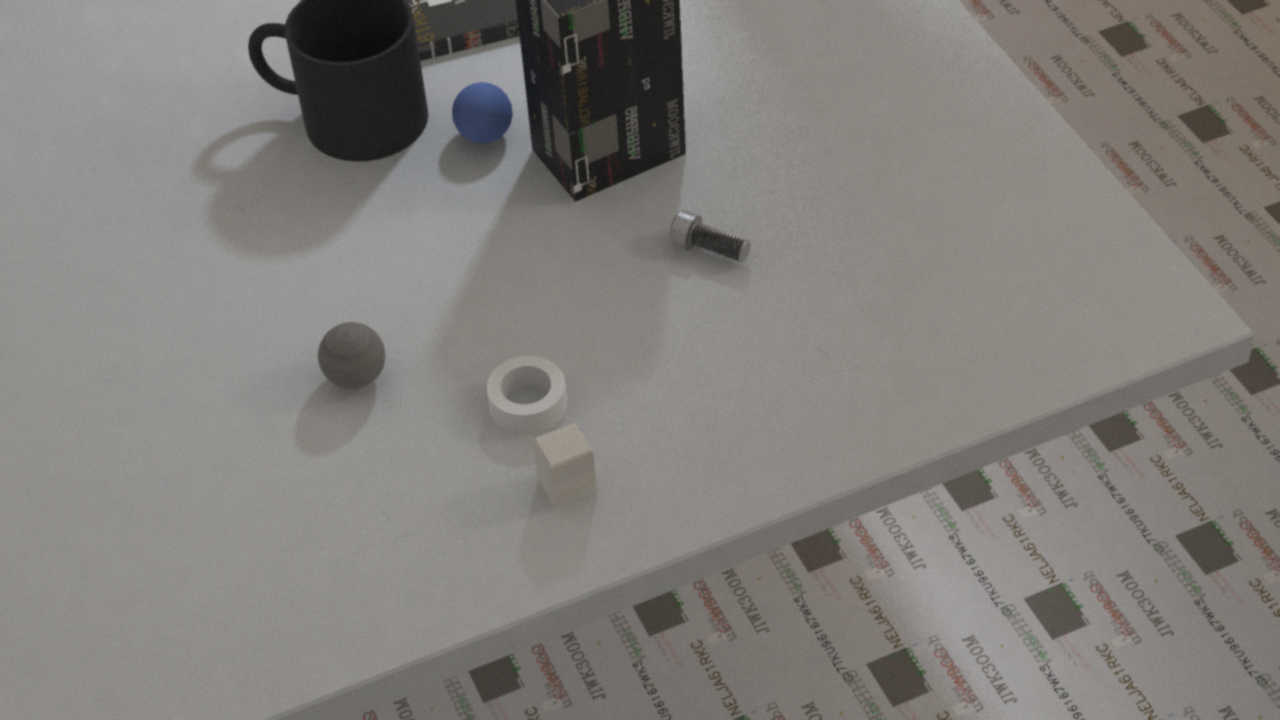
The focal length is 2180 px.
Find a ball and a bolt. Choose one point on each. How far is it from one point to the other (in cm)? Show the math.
Ball: pixel (482, 112), depth ~ 151.1 cm
Bolt: pixel (706, 237), depth ~ 144.5 cm
Gap in the image plane ~ 17.8 cm
Depth gap = 151.1 - 144.5 = 6.6 cm
Total distance = sqrt(gap in the image plane**2 + depth gap**2) = sqrt(17.8**2 + 6.6**2) = 19.0 cm
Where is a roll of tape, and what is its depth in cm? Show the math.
Pixel: (527, 413)
Edge pixels: (488, 400), (565, 389)
Size in pixels = sqrt((565 - 488)**2 + (400 - 389)**2) = 78 px
True size ~ 4.9 cm
Distance = focal length * true size / size in pixels = 2180 * 4.9 / 78 = 136.9 cm
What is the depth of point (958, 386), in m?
1.372
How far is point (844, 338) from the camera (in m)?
1.403
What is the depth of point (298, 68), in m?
1.493
